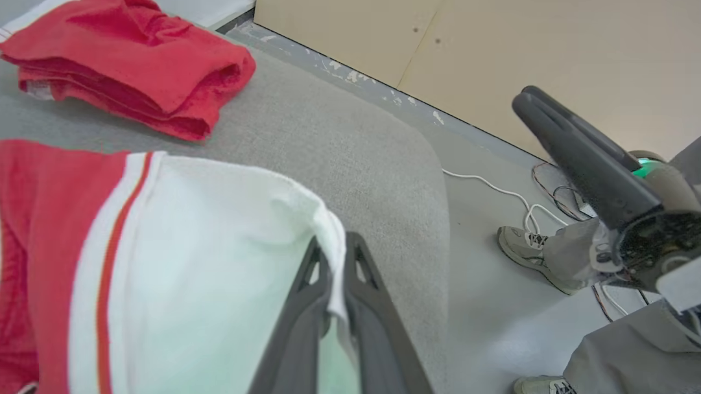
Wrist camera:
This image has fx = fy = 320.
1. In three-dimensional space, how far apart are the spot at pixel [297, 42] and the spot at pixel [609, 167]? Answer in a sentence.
Between the spot at pixel [297, 42] and the spot at pixel [609, 167], the distance is 123.4 cm.
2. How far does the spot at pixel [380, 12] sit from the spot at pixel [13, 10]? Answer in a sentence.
Going straight from the spot at pixel [13, 10] to the spot at pixel [380, 12] covers 95.6 cm.
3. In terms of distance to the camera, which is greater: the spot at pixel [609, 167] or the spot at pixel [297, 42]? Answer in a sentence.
Checking the spot at pixel [609, 167] against the spot at pixel [297, 42], the farther from the camera turns out to be the spot at pixel [297, 42].
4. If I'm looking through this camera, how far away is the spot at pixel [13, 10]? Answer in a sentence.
Measured from the camera, the spot at pixel [13, 10] is 35.6 cm away.
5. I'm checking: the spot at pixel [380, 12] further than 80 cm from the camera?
Yes
